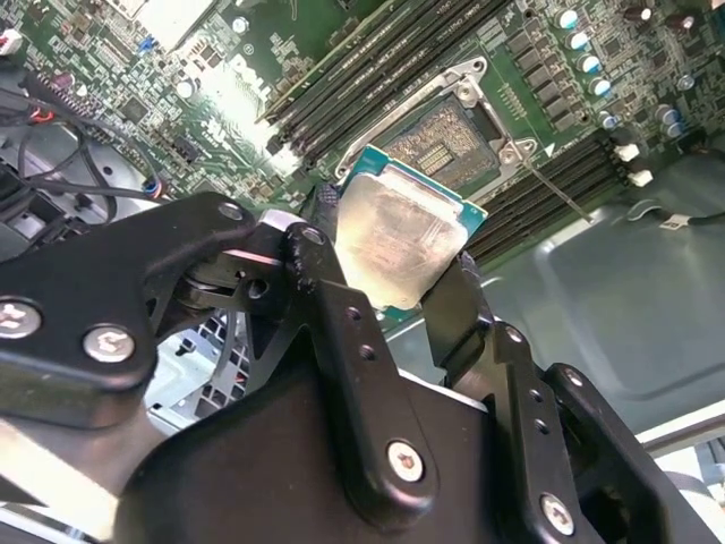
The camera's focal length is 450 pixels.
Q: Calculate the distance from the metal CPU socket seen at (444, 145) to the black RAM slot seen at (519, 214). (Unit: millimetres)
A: 68
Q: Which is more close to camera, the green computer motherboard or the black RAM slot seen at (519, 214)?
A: green computer motherboard
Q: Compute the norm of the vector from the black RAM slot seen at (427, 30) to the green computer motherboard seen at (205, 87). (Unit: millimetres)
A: 121
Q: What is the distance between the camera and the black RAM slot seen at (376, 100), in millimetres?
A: 244
